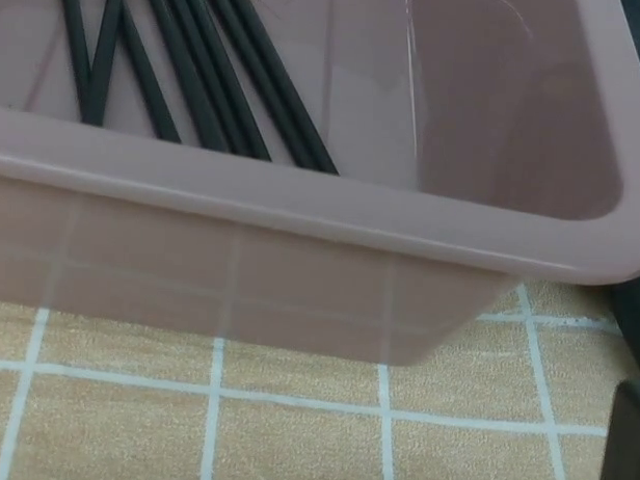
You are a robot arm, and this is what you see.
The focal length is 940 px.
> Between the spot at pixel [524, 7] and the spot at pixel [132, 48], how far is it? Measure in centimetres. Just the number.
13.5
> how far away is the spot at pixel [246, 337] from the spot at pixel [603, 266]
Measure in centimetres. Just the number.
10.5
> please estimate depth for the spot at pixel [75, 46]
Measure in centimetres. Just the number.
32.3
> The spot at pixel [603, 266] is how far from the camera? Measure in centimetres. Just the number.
18.9
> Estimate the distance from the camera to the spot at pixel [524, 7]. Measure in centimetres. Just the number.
29.6
